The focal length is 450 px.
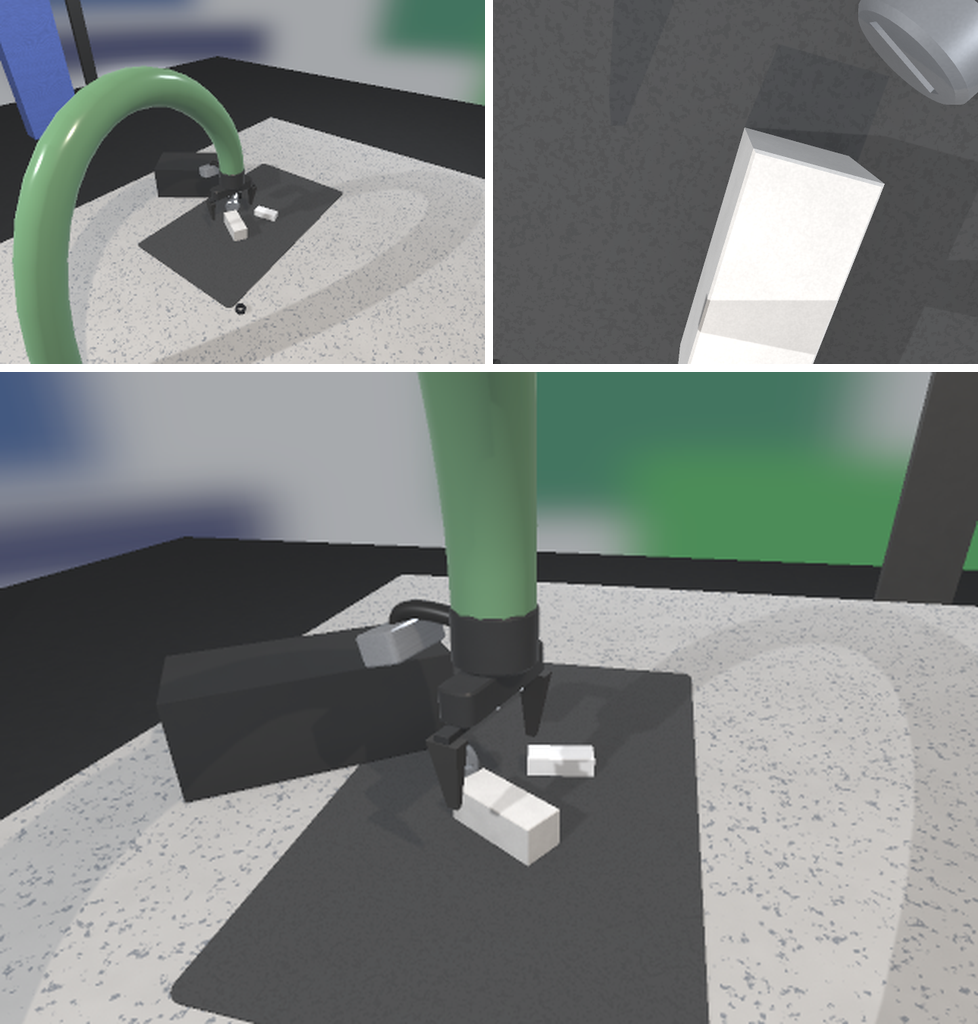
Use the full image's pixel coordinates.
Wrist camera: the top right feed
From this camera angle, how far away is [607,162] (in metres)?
0.144

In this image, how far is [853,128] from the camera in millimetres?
145

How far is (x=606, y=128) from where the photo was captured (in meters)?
0.141

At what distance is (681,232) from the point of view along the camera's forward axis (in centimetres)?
15.2

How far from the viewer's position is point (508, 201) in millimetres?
146

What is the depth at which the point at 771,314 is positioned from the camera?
0.125 metres

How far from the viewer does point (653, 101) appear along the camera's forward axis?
13.9 centimetres

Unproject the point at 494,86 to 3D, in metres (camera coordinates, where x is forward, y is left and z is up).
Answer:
(0.136, 0.075, 0.030)

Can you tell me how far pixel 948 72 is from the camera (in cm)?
10.6

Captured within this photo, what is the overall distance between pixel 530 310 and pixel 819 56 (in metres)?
0.131

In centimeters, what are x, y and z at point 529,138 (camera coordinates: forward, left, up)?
(14.1, 6.6, 1.4)

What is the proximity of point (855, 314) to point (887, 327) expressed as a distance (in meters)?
0.013

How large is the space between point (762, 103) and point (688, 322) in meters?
0.078

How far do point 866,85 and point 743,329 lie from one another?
0.082 meters
